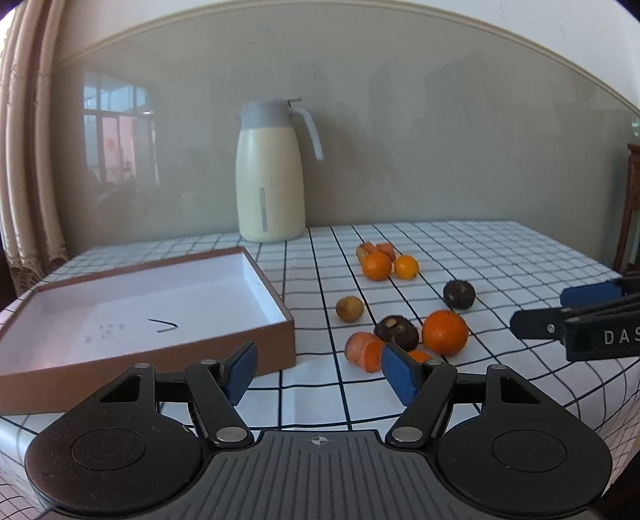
**Question:** Between the cream jug at 270,172 and the small tan fruit at 349,309, which is nearer the lens?
[A] the cream jug
[B] the small tan fruit
**Answer:** [B] the small tan fruit

**Question:** The dark brown fruit at 397,329 and the surface at 339,223: which is further from the camera?
[A] the dark brown fruit at 397,329
[B] the surface at 339,223
**Answer:** [B] the surface at 339,223

**Question:** What's the distance to the surface at 131,346 from the camera position?
[A] 18.1cm
[B] 26.0cm
**Answer:** [B] 26.0cm

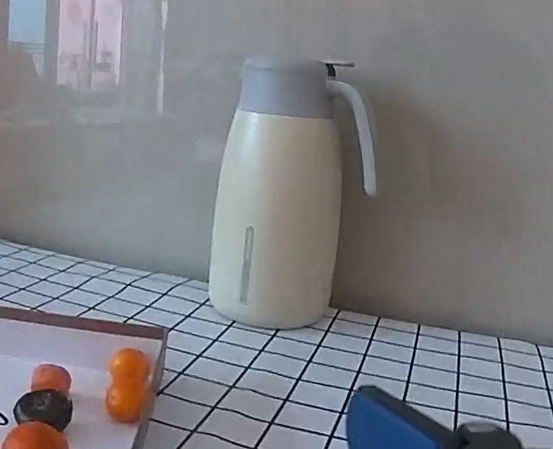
**Question:** Between the cream thermos jug at 278,195 and the dark fruit at 42,410, which is nearer the lens?
[A] the cream thermos jug
[B] the dark fruit
**Answer:** [B] the dark fruit

**Question:** The surface at 5,84 and the surface at 231,248: which is further from the camera?
[A] the surface at 231,248
[B] the surface at 5,84
**Answer:** [B] the surface at 5,84

**Question:** What's the distance to the surface at 525,151 from the camera position?
[A] 39.8cm
[B] 65.2cm
[C] 106.8cm
**Answer:** [B] 65.2cm

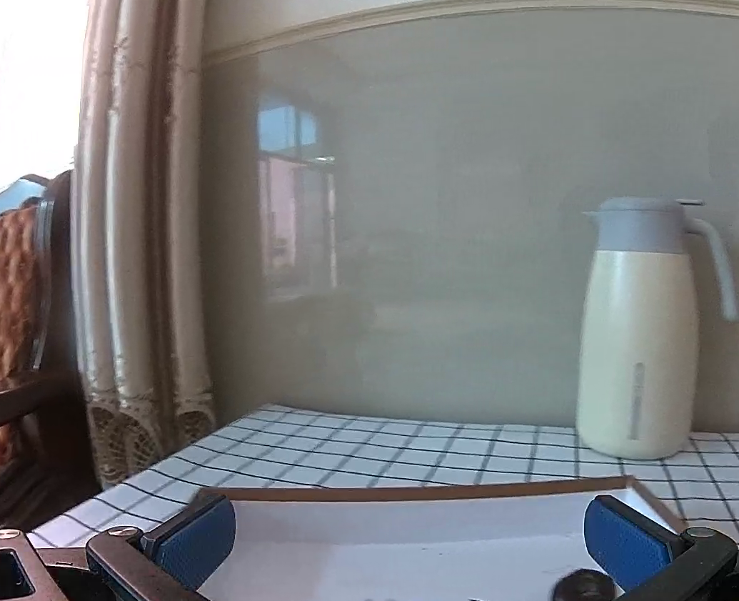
**Question:** Between the shallow white box at 412,512 and the cream thermos jug at 640,334, which is nearer the lens?
[A] the shallow white box
[B] the cream thermos jug
**Answer:** [A] the shallow white box

**Question:** The surface at 450,353 and the dark round fruit at 583,592: which is further from the camera?
[A] the dark round fruit at 583,592
[B] the surface at 450,353
**Answer:** [B] the surface at 450,353

**Question:** What's the distance to the surface at 657,590 from the camera position?
[A] 6.5cm
[B] 9.8cm
**Answer:** [A] 6.5cm

